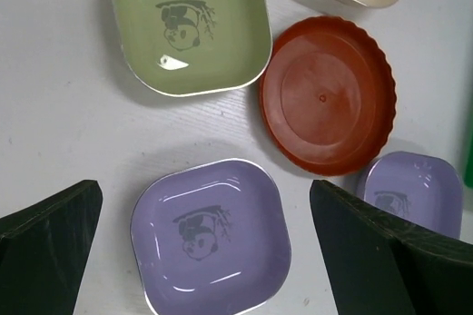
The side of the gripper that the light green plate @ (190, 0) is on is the left.
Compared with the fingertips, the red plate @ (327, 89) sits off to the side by 5 inches to the right.
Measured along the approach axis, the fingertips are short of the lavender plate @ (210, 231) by 3 inches.
